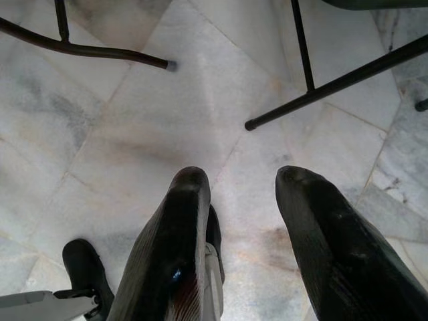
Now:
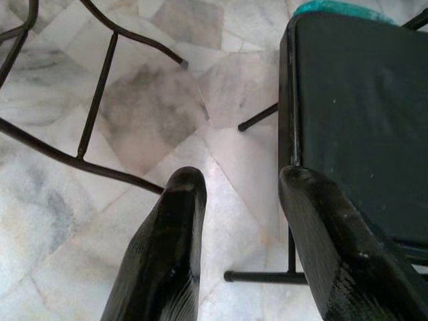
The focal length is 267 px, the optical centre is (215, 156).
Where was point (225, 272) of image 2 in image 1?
[245, 123]
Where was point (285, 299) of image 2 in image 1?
[306, 133]
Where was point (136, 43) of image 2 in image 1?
out of view
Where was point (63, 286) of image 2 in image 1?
[102, 173]
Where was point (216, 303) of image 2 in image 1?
[243, 151]
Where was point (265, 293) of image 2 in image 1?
[287, 132]
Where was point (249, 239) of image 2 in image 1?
[261, 89]
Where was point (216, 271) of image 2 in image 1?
[236, 125]
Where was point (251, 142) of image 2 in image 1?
out of view
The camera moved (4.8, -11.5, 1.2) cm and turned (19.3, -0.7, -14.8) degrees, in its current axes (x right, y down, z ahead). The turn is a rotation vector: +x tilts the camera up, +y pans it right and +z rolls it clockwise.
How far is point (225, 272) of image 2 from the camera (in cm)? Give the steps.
Match in image 1: (245, 123)
Lens distortion: small
With the camera's turn undone = (245, 123) rotated by (-19.3, 0.7, 14.8) degrees = (245, 223)
Parallax in y = 223 - 272 = -49 px
Pixels from centre = 223 - 156 = 67 px
Depth = (focal length * move down - pixels from centre * move ahead) / parallax = (267 * (-11.5) - 67 * 1.2) / (-49) = (-3070.5 - 80.4) / (-49) = -3150.9 / (-49) = 64.3 cm
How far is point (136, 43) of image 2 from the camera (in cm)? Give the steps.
Match in image 1: out of view, so can't triangulate
Estimated depth ~ 93.7 cm
